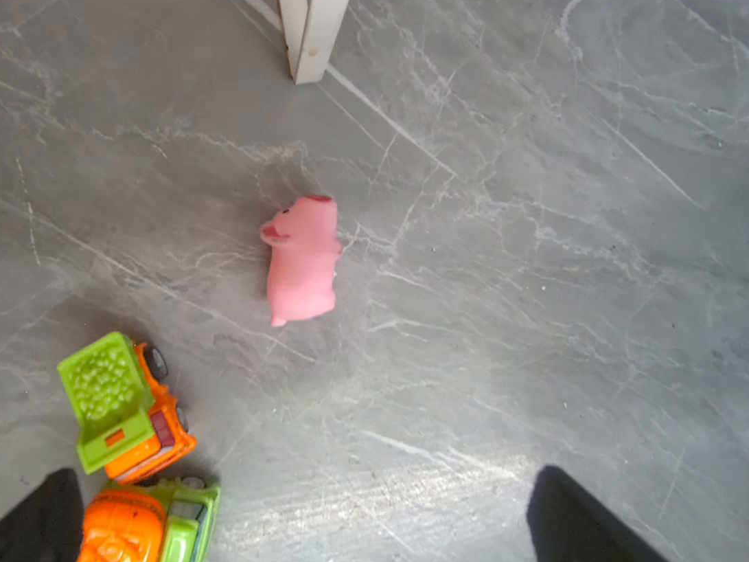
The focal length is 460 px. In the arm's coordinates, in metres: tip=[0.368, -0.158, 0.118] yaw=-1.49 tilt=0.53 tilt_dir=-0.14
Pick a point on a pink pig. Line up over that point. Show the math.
Pink pig: pixel (303, 261)
Where the gripper would land: (274, 369)
Gap right in the image ≈ 0.010 m
Gap up in the image ≈ 0.044 m
Image right, in the arm's axes = (cos(yaw), sin(yaw)) = (cos(-1.49), sin(-1.49)) = (0.081, -0.997)
Image up, in the arm's axes = (-sin(yaw), cos(yaw)) = (0.997, 0.081)
Move = gap right · image right + gap up · image up = 0.010 · (0.081, -0.997) + 0.044 · (0.997, 0.081) = (0.045, -0.006) m
New position = tip + move = (0.368, -0.158) + (0.045, -0.006) = (0.413, -0.164) m
Distance to move = √(0.045² + (-0.006)²) = 0.045 m
Lined up before moving (within 0.02 m)? 0.045 ≥ 0.02, so no
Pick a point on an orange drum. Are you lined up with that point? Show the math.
Orange drum: pixel (145, 536)
Where the gripper would land: (274, 369)
Gap right in the image ≈ -0.046 m
Gap up in the image ≈ -0.043 m
Image right, in the arm's axes = (cos(yaw), sin(yaw)) = (cos(-1.49), sin(-1.49)) = (0.081, -0.997)
Image up, in the arm's axes = (-sin(yaw), cos(yaw)) = (0.997, 0.081)
Move = gap right · image right + gap up · image up = -0.046 · (0.081, -0.997) + (-0.043) · (0.997, 0.081) = (-0.047, 0.042) m
New position = tip + move = (0.368, -0.158) + (-0.047, 0.042) = (0.321, -0.116) m
Distance to move = √((-0.047)² + 0.042²) = 0.063 m
Lined up (within 0.02 m)? 0.063 ≥ 0.02, so no
